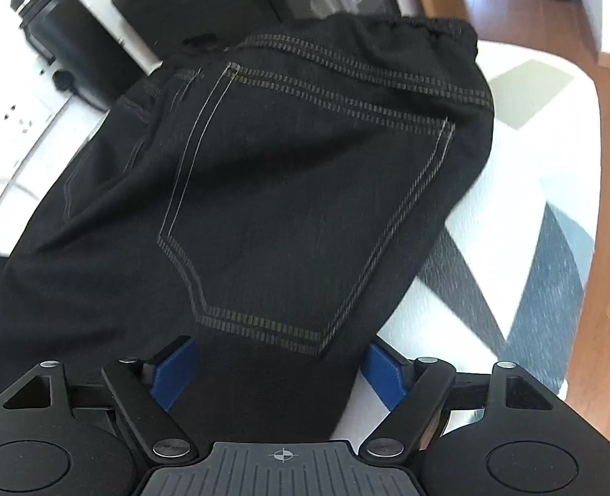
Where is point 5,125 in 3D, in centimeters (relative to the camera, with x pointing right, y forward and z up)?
(-41.4, 35.4, 17.6)

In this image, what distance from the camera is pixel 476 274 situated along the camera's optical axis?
0.158 meters

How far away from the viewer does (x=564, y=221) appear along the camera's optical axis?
150mm

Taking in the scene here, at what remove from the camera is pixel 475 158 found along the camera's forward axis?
0.172 m

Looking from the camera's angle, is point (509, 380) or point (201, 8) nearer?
point (509, 380)

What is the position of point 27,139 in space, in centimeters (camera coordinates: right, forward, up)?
(-39.3, 38.9, 15.9)

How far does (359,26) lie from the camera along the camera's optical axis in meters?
0.191

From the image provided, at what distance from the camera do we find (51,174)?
0.435 m

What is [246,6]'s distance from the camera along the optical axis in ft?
1.116

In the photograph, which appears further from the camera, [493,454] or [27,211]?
[27,211]

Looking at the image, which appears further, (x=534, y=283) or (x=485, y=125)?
(x=485, y=125)

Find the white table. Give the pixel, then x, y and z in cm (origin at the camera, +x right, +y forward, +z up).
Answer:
(533,150), at (13.4, 17.4, 5.7)

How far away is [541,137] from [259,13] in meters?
0.322

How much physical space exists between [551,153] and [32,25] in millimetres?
548

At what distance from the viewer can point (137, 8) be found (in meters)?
0.391

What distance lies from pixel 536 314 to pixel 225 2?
42.3cm

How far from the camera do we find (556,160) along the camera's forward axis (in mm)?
166

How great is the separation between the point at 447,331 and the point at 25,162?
550 mm
